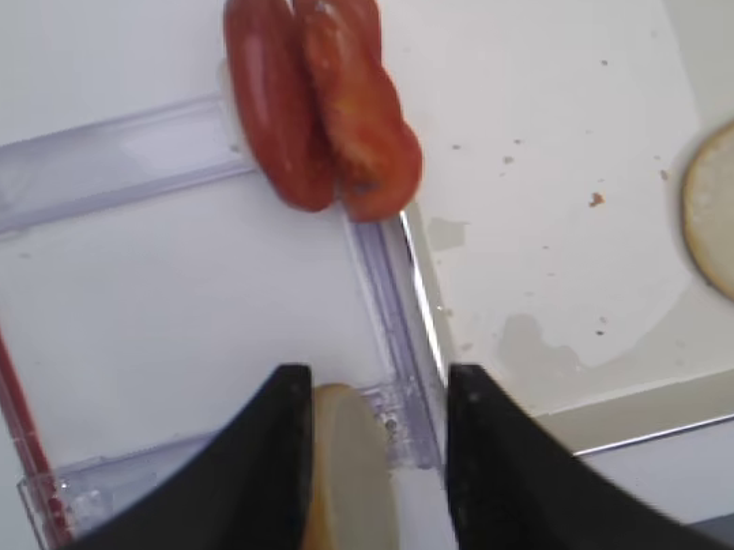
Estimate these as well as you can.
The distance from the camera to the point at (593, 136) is 0.280 meters.
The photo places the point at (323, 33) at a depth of 0.228 meters.
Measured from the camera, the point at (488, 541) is 0.088 meters away.
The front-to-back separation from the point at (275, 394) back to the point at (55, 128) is 0.171 meters.
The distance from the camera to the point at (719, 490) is 0.312 meters.
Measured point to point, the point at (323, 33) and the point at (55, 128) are 0.124 meters apart.
